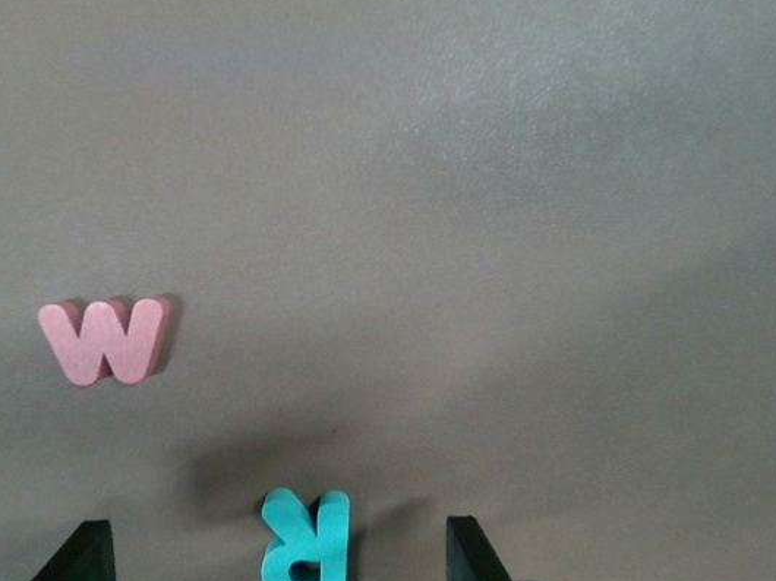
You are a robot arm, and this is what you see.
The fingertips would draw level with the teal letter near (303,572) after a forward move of 0.5 centimeters.
